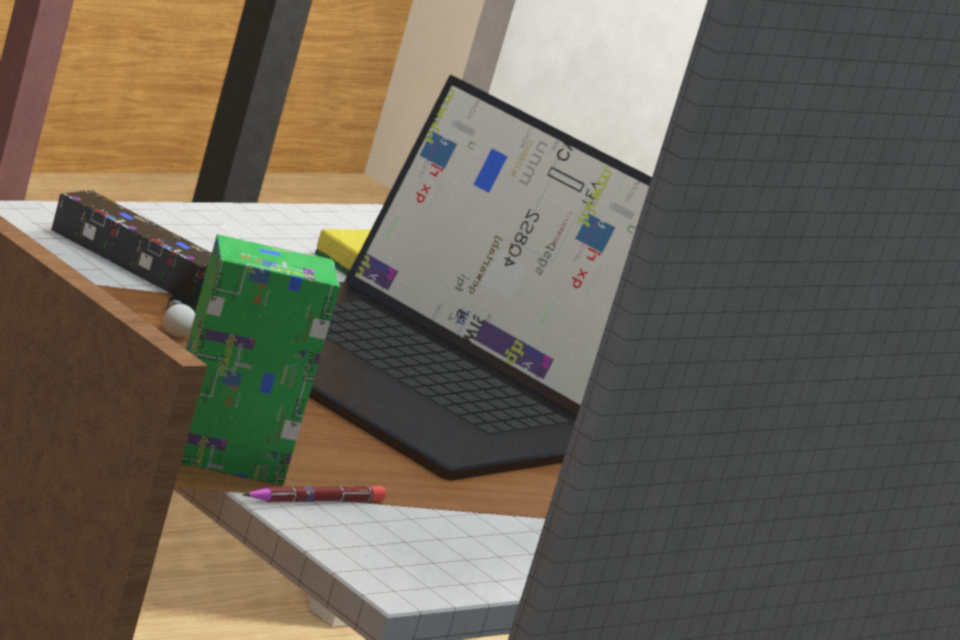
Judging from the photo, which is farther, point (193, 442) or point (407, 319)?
point (407, 319)

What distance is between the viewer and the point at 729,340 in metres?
2.267

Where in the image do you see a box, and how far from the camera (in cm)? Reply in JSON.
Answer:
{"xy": [256, 355], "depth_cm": 251.8}

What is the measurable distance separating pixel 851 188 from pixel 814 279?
0.070 m

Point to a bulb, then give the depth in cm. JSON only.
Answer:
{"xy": [178, 319], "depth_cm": 279.4}

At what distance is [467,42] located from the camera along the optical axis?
21.352ft

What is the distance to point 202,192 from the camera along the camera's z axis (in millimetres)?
5522

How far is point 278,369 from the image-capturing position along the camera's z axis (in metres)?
2.525

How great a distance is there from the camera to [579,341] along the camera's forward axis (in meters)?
2.890

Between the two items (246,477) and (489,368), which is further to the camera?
(489,368)

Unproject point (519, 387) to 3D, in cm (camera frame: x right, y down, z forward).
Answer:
(3.5, 6.0, 290.0)

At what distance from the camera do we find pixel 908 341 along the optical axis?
94.77 inches

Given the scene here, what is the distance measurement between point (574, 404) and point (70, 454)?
2.471 feet

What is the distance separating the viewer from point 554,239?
2928mm

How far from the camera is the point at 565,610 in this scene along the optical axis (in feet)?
7.465

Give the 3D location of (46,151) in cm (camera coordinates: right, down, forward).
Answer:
(-81.8, -31.8, 611.7)

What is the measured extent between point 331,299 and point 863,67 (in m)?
0.494

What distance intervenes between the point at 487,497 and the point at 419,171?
1.529 feet

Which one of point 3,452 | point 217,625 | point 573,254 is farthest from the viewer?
point 217,625
